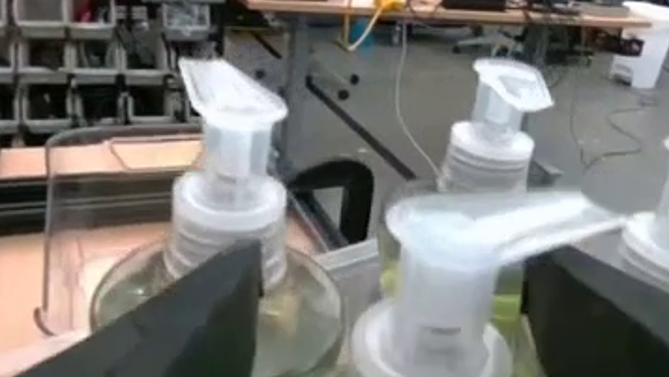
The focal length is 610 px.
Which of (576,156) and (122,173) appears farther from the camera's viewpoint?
(576,156)

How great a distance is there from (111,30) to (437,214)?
208.6 centimetres

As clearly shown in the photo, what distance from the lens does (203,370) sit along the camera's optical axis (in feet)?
0.241

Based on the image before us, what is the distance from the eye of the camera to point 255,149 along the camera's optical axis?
0.134 meters

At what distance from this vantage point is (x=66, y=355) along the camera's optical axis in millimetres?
64

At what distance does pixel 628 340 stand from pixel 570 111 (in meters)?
3.965

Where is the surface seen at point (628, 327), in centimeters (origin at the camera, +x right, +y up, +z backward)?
(3.6, -1.7, -7.4)

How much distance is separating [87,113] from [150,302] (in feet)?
7.194

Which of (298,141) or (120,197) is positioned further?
(298,141)

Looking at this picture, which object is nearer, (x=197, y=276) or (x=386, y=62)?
(x=197, y=276)

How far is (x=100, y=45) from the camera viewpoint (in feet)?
6.641

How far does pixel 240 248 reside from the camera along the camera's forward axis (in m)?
0.100

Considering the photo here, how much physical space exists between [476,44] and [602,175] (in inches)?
102.08

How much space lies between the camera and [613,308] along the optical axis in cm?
7.7

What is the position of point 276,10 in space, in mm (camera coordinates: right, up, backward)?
(-204, 622, -2066)

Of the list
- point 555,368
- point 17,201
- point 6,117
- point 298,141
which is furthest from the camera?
point 298,141

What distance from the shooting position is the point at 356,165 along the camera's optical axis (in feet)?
2.007

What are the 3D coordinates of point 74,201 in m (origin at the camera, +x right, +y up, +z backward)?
(-0.239, -0.012, -0.548)

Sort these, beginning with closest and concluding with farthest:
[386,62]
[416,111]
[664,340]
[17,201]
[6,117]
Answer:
[664,340] → [17,201] → [6,117] → [416,111] → [386,62]

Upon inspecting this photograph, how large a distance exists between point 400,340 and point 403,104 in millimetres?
3601

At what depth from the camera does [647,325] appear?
71 millimetres

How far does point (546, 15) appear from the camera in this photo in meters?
2.506

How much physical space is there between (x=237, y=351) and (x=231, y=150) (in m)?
0.056
